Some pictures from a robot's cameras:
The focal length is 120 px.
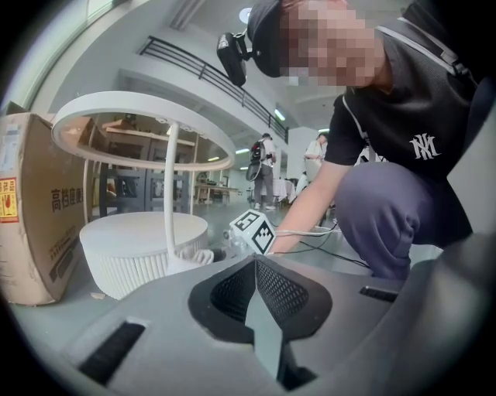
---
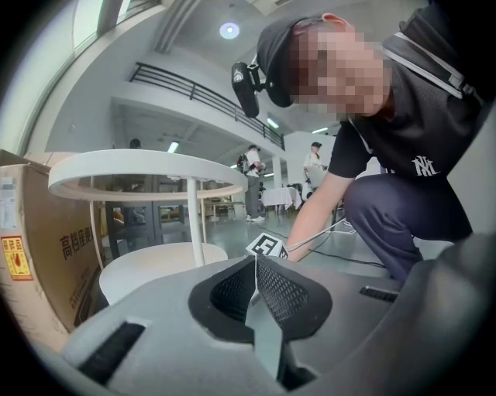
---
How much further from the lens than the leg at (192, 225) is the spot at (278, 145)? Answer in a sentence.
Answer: The spot at (278, 145) is 4.85 m farther back.
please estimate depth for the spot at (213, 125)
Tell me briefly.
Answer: 2.50 m from the camera.
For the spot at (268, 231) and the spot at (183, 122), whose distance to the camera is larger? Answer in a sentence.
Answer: The spot at (183, 122), it's more distant.
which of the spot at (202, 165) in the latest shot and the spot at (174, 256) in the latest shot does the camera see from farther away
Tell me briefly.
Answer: Looks like the spot at (174, 256) in the latest shot.
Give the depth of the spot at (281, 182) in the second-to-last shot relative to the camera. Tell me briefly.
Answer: About 2.52 m.
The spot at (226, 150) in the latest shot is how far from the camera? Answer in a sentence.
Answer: That's 4.30 m.
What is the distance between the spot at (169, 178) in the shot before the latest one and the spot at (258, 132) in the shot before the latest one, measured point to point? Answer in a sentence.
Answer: I'd say 3.89 m.
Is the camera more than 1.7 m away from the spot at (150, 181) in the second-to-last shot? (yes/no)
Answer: No.
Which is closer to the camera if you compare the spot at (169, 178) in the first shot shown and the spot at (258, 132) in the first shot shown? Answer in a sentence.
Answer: Pretty sure it's the spot at (169, 178) in the first shot shown.
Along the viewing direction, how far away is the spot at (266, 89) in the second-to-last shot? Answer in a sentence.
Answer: That's 3.60 m.
